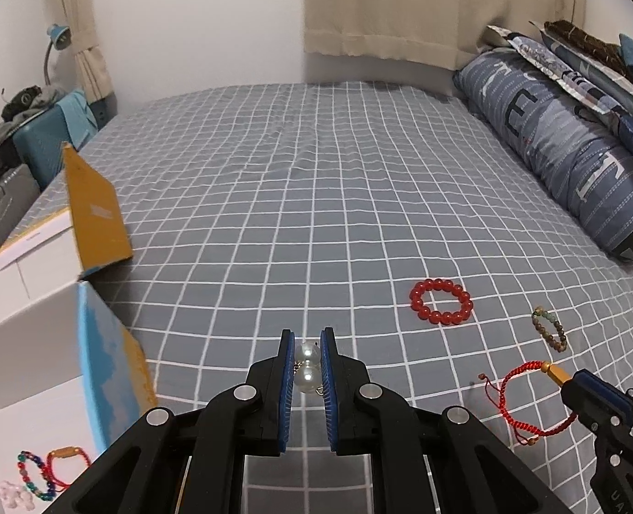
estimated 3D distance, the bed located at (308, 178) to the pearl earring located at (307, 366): 0.453 m
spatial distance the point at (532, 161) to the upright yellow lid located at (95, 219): 0.930 m
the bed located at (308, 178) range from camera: 0.519 m
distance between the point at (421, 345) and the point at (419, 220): 0.226 m
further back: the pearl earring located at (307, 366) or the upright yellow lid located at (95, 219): the upright yellow lid
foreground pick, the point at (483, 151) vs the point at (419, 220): the point at (419, 220)
